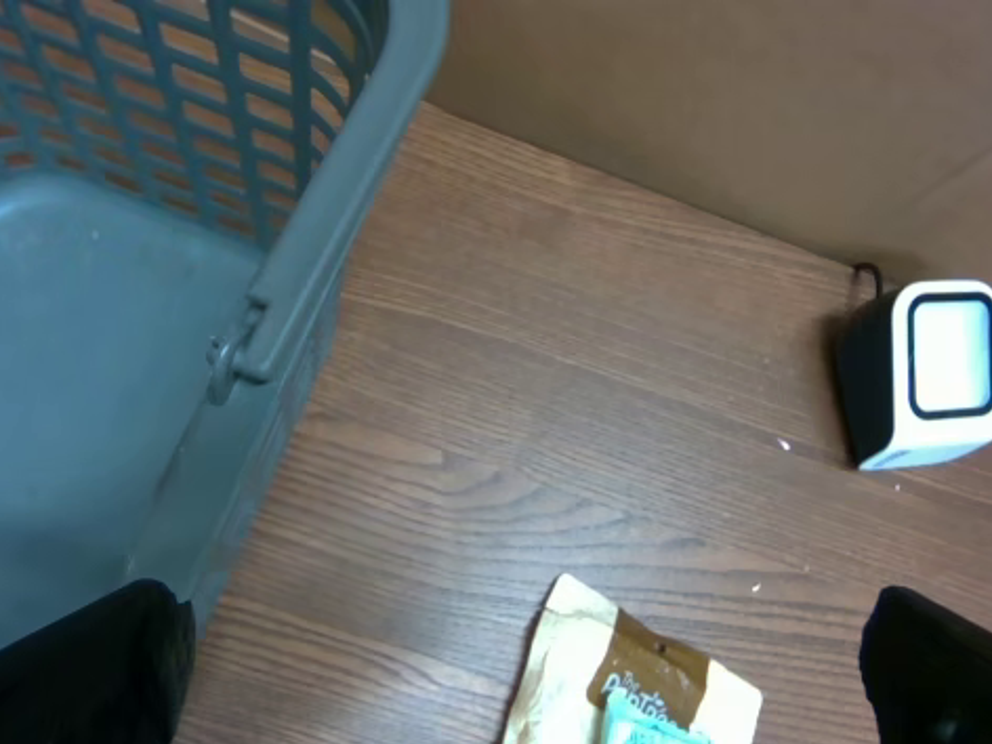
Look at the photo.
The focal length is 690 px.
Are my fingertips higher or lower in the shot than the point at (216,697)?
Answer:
In the shot, the fingertips appear higher than the point at (216,697).
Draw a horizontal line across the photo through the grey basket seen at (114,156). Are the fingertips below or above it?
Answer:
The fingertips appear below the grey basket seen at (114,156) in the photo.
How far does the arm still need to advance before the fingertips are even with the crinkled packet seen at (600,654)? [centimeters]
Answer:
Roughly 22.9 centimeters ahead of the tips.
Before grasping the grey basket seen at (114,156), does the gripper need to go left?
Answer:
Yes
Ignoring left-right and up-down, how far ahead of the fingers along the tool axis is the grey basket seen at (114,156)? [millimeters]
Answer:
About 335 millimeters.
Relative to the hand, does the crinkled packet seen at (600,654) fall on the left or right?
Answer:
My answer: right.
